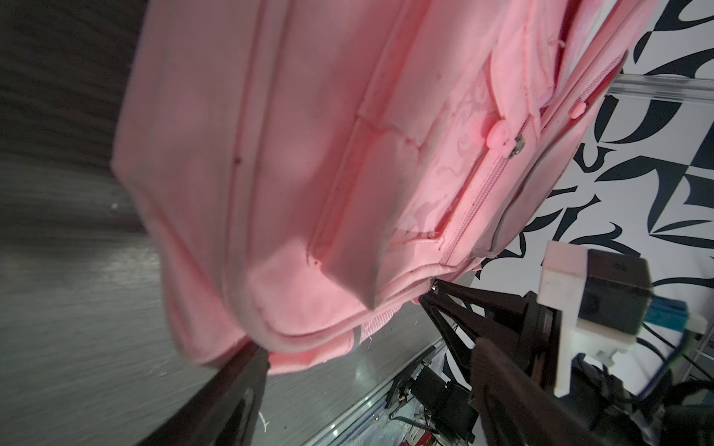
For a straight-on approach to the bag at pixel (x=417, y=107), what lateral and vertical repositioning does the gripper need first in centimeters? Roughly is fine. Right: 1 centimetre and up: 8 centimetres.
